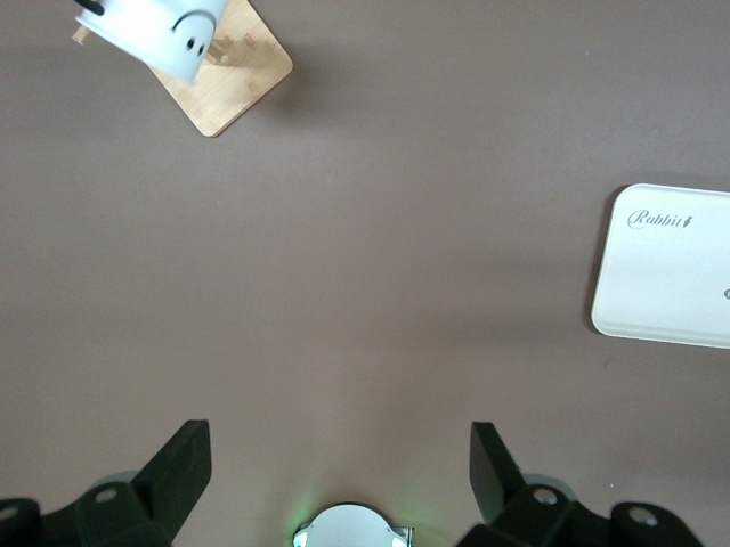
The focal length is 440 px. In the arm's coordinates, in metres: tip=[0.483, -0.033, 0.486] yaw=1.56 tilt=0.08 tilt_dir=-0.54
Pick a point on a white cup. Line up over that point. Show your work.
White cup: at (165, 33)
Spot straight below the gripper: (375, 267)
Offset right in the image ≈ -0.148 m
Offset up in the image ≈ 0.221 m
Image right, in the arm's axes = (cos(yaw), sin(yaw)) = (cos(1.56), sin(1.56)) = (0.011, 1.000)
Image up, in the arm's axes = (-sin(yaw), cos(yaw)) = (-1.000, 0.011)
Move = offset right × image right + offset up × image up = -0.148 × (0.011, 1.000) + 0.221 × (-1.000, 0.011) = (-0.223, -0.146) m
Target = tip + move = (0.483, -0.033) + (-0.223, -0.146) = (0.260, -0.179) m
Distance to move = √((-0.223)² + (-0.146)²) = 0.267 m
Lined up to begin with (within 0.02 m)? 0.267 ≥ 0.02, so no
